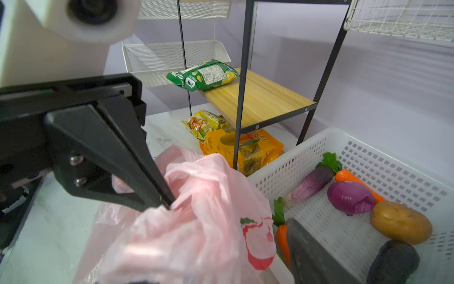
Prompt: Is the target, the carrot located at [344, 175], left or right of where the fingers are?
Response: right

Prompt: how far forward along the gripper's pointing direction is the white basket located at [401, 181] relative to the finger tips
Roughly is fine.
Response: approximately 18 cm

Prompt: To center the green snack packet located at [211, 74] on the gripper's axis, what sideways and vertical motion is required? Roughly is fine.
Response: left 2 cm and up 4 cm

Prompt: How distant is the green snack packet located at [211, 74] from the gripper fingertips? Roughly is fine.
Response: approximately 35 cm

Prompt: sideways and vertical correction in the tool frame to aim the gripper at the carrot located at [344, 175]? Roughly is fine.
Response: right 28 cm and down 15 cm

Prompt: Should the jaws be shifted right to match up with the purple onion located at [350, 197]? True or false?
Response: true

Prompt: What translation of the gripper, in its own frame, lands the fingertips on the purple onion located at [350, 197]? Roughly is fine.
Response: right 24 cm, down 14 cm and forward 16 cm

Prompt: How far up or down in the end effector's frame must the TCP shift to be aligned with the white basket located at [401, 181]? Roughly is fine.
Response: down 13 cm

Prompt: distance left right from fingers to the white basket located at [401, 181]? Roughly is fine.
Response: right 36 cm

